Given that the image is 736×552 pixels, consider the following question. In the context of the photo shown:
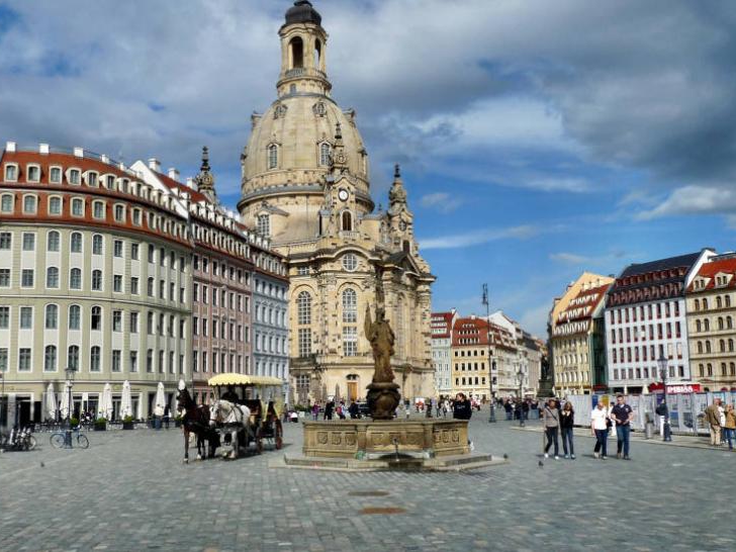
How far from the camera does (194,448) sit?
34.5 metres

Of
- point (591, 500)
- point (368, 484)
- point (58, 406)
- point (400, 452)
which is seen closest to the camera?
point (591, 500)

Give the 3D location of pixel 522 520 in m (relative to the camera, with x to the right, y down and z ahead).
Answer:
(2.56, 4.06, 14.39)

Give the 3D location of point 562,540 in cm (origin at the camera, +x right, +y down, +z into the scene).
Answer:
(279, 379, 1244)

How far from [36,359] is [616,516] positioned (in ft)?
174

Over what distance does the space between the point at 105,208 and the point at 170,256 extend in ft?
27.7

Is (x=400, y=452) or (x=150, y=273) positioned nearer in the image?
(x=400, y=452)

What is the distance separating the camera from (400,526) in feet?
45.3

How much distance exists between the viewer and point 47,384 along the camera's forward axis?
59.8 m

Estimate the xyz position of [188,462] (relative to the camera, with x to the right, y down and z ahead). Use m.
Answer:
(-5.86, 6.09, 27.82)

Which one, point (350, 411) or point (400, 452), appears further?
point (350, 411)

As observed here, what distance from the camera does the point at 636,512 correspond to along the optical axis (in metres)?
15.5

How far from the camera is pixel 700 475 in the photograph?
22.6 meters

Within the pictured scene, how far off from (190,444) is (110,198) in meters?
32.4

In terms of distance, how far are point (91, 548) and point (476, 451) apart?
72.7 ft

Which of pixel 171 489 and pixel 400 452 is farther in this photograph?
pixel 400 452

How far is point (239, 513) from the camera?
15.4m

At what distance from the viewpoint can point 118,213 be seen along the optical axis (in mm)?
65098

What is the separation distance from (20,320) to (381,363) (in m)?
40.9

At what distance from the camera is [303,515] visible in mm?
15123

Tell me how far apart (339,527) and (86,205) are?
2138 inches

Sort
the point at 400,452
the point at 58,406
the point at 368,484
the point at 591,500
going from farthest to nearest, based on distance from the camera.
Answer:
1. the point at 58,406
2. the point at 400,452
3. the point at 368,484
4. the point at 591,500

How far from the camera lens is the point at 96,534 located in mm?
13123
